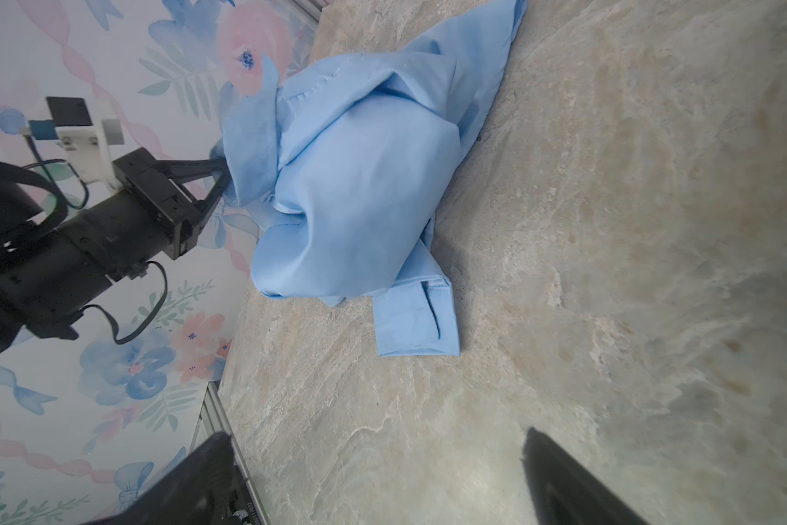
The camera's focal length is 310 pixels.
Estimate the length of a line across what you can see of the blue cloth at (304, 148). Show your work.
True size ≈ 17.2 cm
Endpoints: (222, 132), (451, 177)
Size in the image = sqrt((451 - 222)^2 + (177 - 132)^2) = 233 px
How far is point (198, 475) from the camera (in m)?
0.076
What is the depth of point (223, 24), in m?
0.512
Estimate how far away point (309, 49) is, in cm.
60.4
